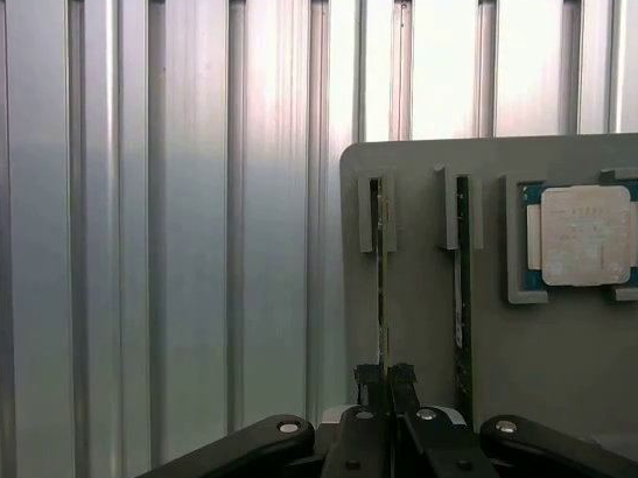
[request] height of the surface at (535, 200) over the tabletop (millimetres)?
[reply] Its height is 20 mm.
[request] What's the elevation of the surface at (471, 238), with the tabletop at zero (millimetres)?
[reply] It's 32 mm up.
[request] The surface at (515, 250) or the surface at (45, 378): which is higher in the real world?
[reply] It's the surface at (515, 250).
